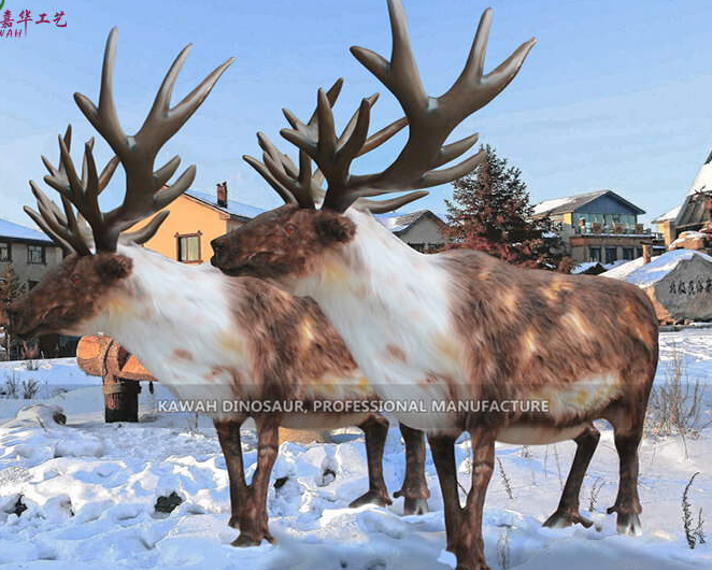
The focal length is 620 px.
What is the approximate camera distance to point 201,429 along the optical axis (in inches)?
263

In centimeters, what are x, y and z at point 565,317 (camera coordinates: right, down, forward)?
(98, 15, 293)

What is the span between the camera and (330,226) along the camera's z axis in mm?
2776

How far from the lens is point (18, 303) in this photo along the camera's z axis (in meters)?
3.33

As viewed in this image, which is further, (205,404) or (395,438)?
(395,438)

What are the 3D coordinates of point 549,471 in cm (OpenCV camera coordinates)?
(131, 127, 426)

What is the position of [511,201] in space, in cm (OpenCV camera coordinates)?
(324, -174, 1305)

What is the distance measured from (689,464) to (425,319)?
8.79ft

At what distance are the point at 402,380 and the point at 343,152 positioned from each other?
102cm

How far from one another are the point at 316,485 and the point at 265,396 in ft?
4.46

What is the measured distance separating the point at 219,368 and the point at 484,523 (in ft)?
5.38

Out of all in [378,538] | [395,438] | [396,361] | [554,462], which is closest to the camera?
[396,361]

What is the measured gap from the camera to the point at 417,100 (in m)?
2.68

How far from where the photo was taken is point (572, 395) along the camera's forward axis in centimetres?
285

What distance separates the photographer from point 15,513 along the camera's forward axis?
4.11 m

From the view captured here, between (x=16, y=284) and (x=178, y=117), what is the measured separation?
23577 mm

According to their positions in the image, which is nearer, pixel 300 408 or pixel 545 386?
pixel 545 386

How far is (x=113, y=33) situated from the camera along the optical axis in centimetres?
320

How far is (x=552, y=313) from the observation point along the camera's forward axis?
9.56ft

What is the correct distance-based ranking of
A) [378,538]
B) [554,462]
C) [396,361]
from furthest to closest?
1. [554,462]
2. [378,538]
3. [396,361]

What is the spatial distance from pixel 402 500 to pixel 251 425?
3615 millimetres

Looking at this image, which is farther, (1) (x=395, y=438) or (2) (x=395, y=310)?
(1) (x=395, y=438)

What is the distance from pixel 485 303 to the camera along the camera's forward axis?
282cm
